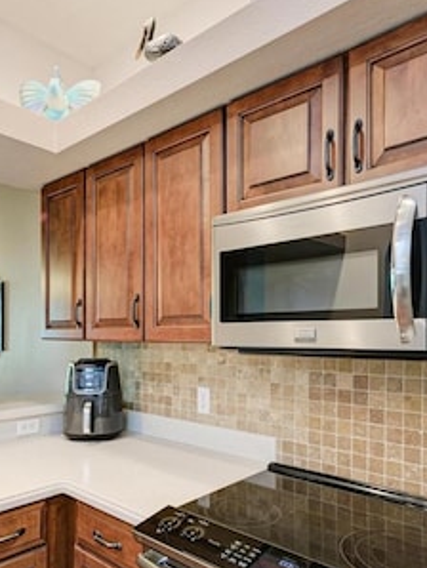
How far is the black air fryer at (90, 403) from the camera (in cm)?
210.9
